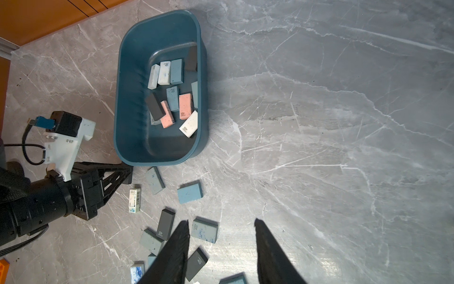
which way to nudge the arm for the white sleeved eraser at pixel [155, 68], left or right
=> left
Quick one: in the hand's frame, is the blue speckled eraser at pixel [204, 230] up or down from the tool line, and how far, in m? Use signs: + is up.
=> -0.163
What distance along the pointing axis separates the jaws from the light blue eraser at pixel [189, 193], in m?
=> 0.152
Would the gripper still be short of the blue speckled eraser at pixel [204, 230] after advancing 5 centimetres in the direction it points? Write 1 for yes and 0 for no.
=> 1
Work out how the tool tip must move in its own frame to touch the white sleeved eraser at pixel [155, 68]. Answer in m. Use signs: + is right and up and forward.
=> -0.140, 0.062, 0.288
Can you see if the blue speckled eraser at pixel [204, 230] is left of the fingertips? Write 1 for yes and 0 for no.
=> 1
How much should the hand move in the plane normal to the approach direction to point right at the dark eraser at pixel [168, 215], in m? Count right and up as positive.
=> -0.101, -0.160
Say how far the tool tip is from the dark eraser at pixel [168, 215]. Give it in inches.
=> 9.2
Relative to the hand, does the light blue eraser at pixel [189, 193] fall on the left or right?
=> left
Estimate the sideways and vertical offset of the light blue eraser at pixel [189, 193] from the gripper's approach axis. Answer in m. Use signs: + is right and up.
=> -0.059, -0.122
